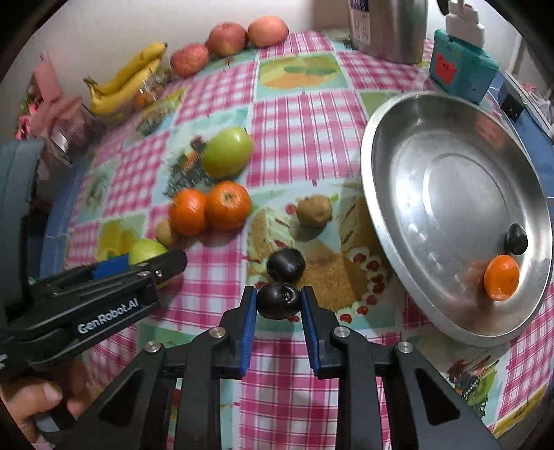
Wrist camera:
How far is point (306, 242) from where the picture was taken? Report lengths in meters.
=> ~0.162 m
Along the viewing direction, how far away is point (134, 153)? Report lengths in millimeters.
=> ~263 mm
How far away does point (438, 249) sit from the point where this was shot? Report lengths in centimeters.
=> ~13.2 cm
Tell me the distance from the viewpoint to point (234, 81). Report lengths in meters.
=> ~0.244 m
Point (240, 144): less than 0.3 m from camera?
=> Yep
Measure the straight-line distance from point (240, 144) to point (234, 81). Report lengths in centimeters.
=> ~17.0 cm
